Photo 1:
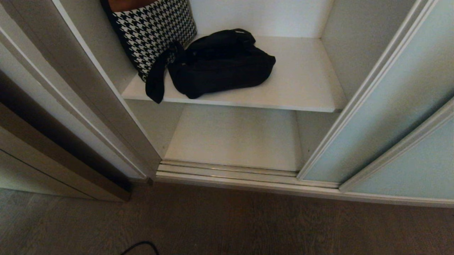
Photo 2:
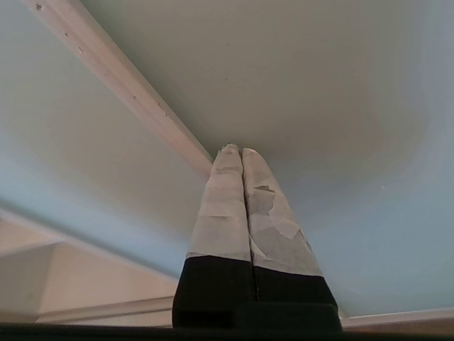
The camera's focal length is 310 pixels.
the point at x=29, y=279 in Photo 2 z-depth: 0.949m
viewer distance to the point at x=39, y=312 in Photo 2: 0.938m
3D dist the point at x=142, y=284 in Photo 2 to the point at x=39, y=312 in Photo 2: 0.396m
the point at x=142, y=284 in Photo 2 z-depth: 0.857m
